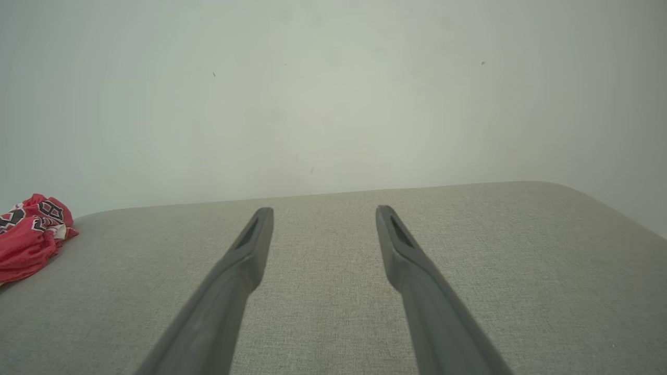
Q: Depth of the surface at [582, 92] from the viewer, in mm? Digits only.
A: 499
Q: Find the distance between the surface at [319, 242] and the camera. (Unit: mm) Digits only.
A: 331
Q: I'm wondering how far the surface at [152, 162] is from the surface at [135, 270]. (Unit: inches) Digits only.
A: 17.9
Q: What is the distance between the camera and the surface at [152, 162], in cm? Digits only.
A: 66.4
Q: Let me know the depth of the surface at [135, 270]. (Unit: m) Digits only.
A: 0.322
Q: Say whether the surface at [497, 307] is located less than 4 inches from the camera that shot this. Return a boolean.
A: false
